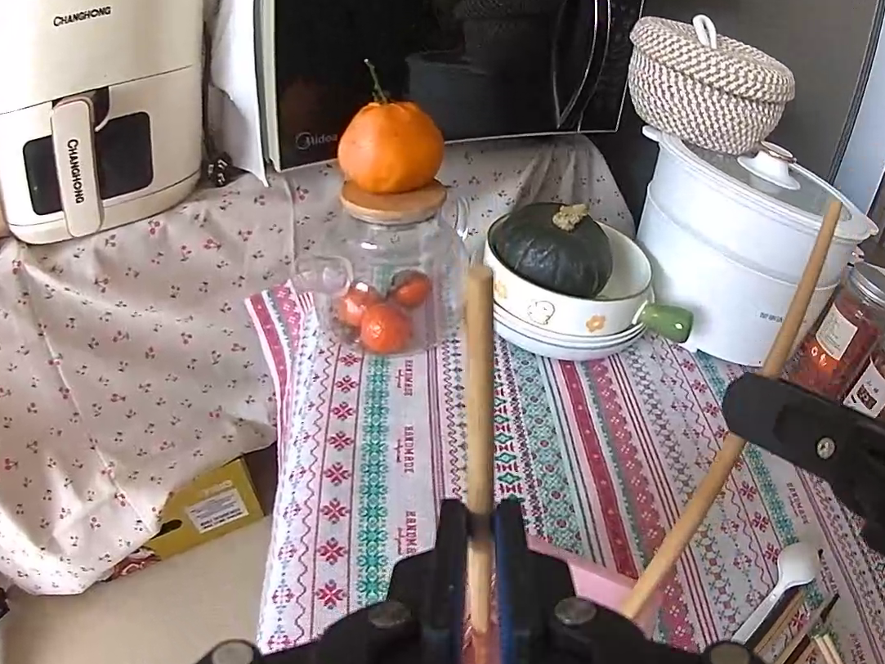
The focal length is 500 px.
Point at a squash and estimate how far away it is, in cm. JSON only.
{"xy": [552, 245], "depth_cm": 37.8}
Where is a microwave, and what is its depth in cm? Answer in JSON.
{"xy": [493, 20], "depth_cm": 40.2}
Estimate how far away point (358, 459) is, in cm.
33.4
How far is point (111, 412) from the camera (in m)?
0.447
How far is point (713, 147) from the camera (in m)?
0.397
